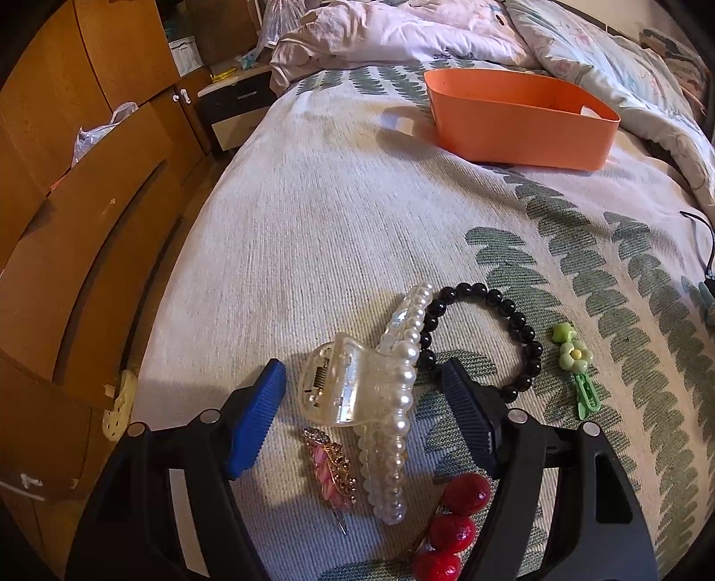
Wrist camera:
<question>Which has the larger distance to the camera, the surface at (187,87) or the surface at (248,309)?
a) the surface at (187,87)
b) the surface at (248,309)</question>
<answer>a</answer>
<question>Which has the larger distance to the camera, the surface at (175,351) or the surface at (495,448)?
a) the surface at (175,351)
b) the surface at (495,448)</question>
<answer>a</answer>
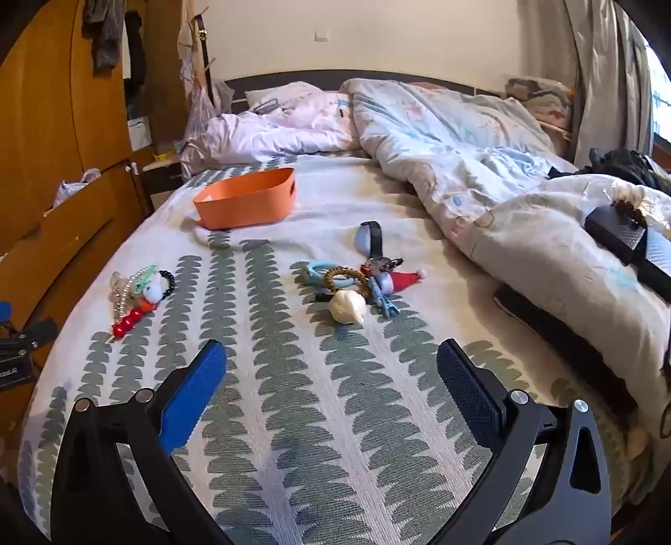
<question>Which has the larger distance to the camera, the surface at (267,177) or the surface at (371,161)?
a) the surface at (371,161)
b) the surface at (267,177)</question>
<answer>a</answer>
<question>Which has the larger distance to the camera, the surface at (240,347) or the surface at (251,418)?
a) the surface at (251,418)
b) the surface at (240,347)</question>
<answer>b</answer>
